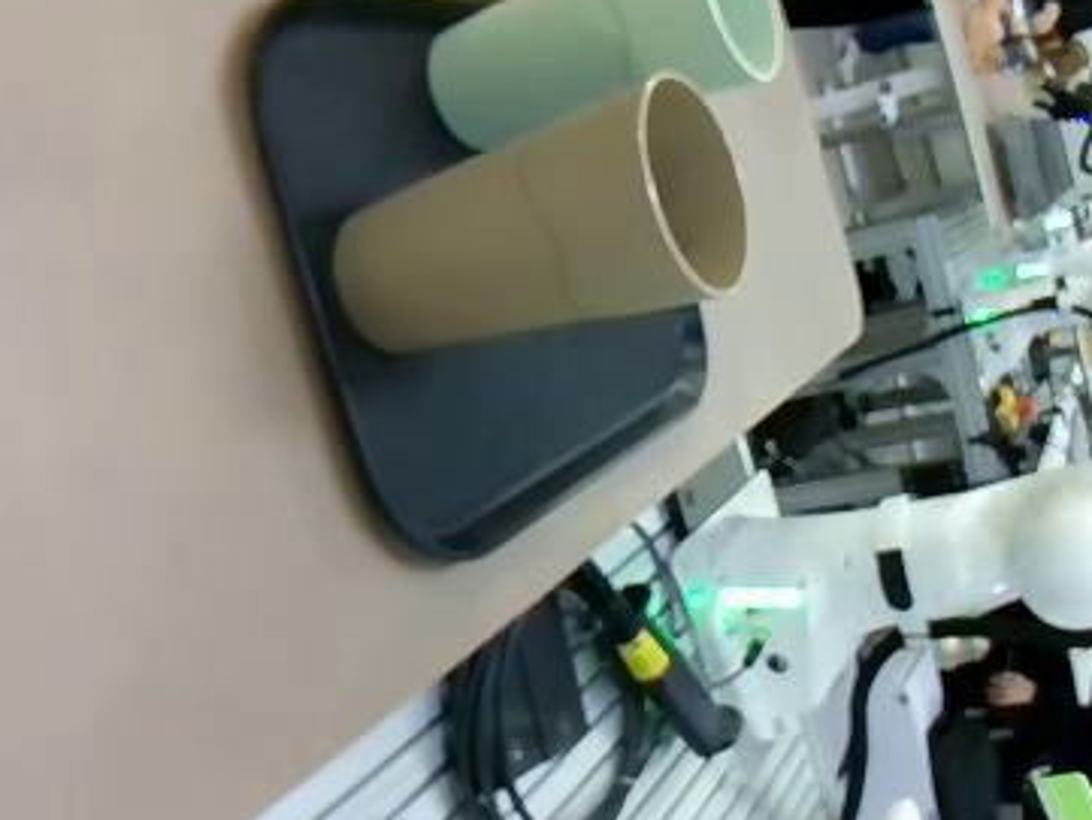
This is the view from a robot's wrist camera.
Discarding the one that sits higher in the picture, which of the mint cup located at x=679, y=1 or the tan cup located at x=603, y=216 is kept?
the tan cup
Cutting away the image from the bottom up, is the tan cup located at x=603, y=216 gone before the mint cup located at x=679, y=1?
yes
